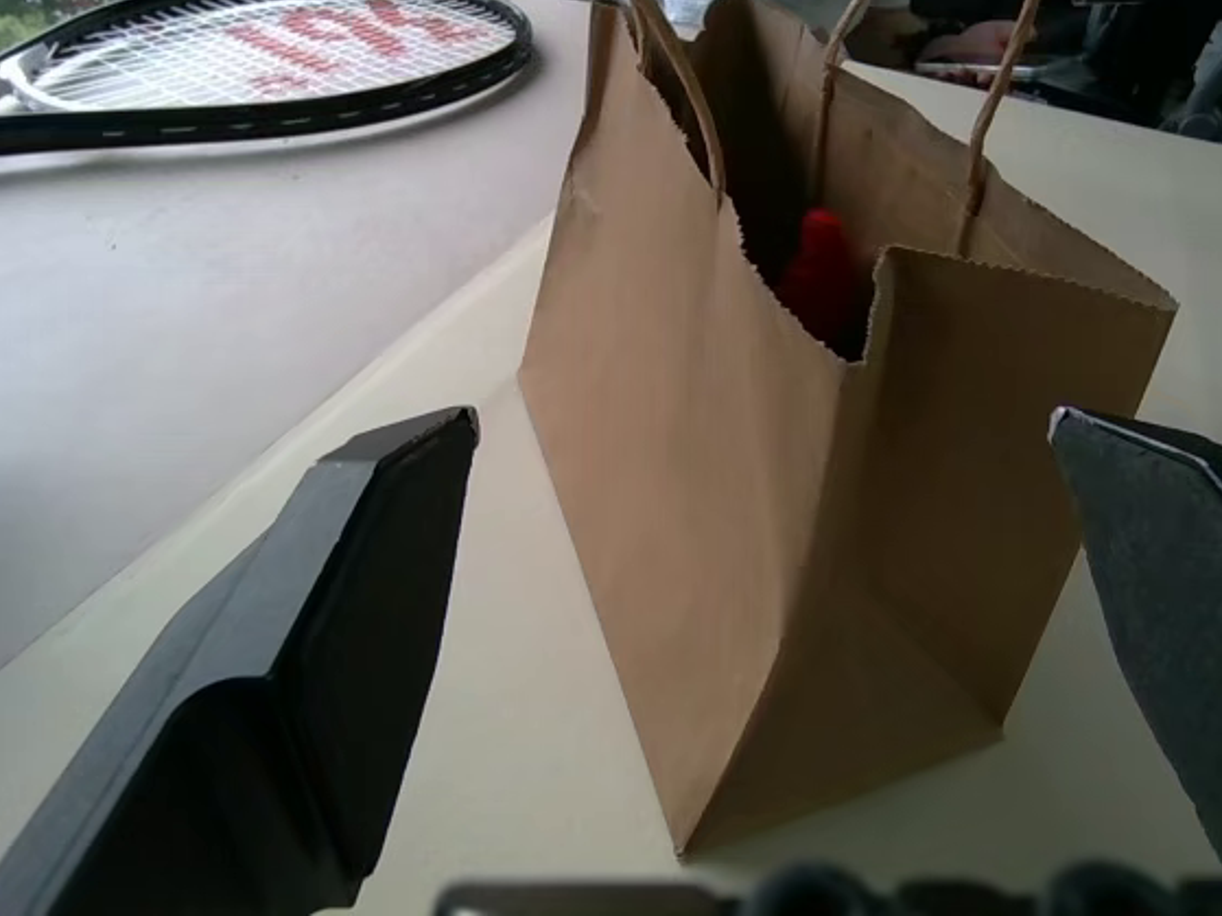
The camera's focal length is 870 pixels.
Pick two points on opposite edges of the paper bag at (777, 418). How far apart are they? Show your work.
True size ≈ 17.8 cm
Endpoints: (642, 742), (908, 107)
Apparent size = √((908 - 642)² + (742 - 107)²) = 688 px
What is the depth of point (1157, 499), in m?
0.084
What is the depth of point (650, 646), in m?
0.230
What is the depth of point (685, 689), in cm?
21.2
